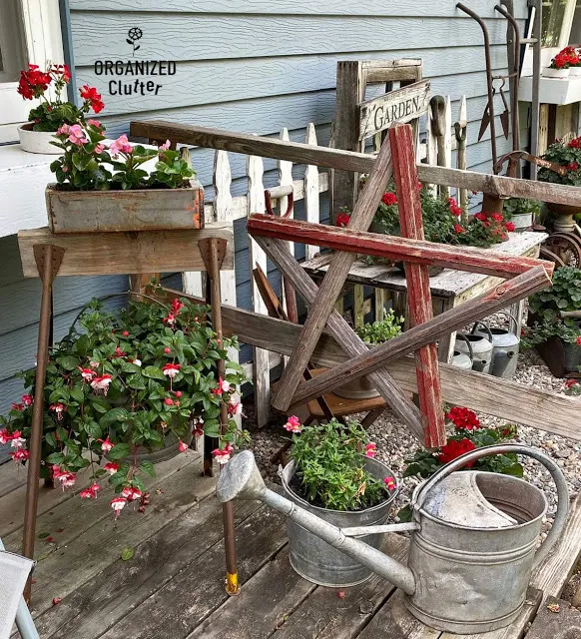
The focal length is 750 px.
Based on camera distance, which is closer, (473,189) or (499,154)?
(473,189)

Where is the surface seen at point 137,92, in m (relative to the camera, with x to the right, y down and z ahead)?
(-0.62, -0.91, 3.02)

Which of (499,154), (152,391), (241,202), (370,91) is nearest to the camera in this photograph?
(152,391)

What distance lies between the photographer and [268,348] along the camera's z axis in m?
3.06

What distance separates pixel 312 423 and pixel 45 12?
2.16 meters

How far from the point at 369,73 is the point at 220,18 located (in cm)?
96

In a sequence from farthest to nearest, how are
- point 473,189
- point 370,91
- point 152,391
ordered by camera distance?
point 370,91 > point 473,189 > point 152,391

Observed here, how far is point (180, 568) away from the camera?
2.17 m

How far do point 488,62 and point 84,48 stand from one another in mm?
3430

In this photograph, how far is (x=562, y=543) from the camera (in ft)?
7.82

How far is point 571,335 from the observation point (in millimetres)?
4598

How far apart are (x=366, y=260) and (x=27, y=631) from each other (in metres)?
2.66

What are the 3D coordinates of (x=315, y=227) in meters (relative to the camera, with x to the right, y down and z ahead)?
(0.09, -0.33, 2.71)

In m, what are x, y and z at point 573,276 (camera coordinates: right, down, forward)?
(1.79, -0.28, 4.76)

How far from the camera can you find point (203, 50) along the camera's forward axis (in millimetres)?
3275

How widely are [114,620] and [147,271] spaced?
3.08 ft

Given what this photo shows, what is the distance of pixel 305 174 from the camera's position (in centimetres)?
391

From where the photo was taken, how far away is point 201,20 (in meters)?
3.24

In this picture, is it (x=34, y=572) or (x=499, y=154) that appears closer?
(x=34, y=572)

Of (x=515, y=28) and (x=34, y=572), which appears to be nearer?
(x=34, y=572)

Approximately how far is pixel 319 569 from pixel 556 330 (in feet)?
10.1

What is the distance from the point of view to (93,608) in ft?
6.59

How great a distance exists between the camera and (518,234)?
459cm
